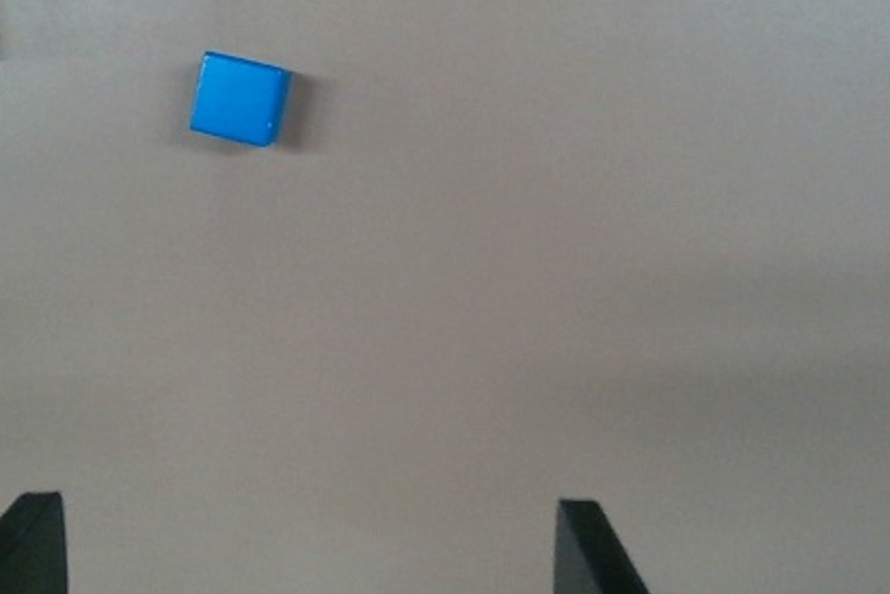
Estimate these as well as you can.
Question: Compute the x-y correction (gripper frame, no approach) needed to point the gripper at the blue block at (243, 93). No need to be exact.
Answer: 7 cm to the left, then 9 cm up

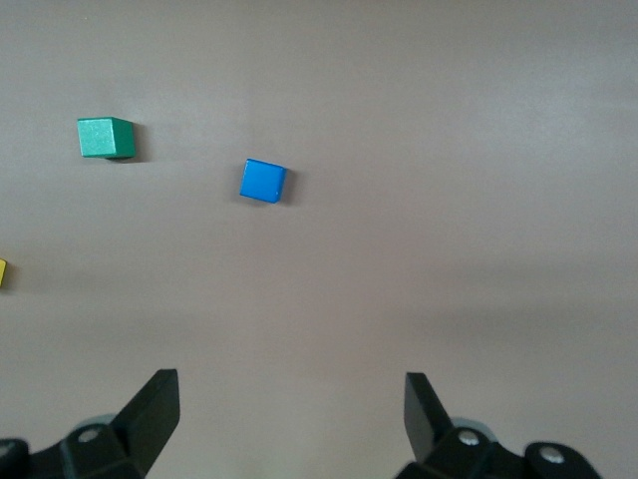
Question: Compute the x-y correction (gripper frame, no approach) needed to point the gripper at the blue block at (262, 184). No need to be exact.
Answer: 6 cm to the left, then 9 cm up

